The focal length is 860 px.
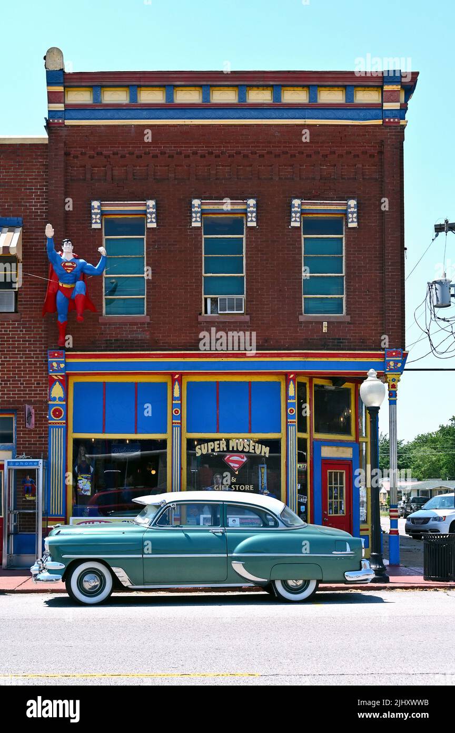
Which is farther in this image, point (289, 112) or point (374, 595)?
point (289, 112)

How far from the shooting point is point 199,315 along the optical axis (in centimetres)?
1783

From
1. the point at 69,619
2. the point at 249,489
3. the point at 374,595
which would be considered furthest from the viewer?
the point at 249,489

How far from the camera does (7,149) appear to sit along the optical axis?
712 inches

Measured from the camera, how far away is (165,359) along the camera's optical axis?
17562mm

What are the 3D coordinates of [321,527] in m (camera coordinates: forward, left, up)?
(13.20, -1.44, -2.45)

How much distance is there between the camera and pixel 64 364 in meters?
17.6

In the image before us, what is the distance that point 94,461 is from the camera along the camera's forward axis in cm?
1762

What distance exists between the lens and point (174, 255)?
18.0m

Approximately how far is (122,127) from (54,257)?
3214 mm

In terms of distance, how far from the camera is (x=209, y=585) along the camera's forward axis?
487 inches

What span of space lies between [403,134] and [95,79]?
660 cm

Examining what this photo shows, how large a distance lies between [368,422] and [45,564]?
847 cm

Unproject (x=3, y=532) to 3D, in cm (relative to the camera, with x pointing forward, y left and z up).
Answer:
(1711, 444, -329)

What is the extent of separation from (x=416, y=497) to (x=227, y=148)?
157 feet

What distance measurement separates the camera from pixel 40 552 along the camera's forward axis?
1662 centimetres

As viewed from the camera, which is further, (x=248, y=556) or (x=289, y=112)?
(x=289, y=112)

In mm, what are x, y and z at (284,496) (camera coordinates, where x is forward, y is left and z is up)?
(17578, -1154, -2646)

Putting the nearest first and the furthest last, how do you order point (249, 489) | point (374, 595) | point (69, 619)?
point (69, 619), point (374, 595), point (249, 489)

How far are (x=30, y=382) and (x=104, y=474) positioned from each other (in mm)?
2410

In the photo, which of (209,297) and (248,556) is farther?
(209,297)

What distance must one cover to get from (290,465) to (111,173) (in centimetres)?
715

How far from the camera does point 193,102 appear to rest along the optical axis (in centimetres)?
1823
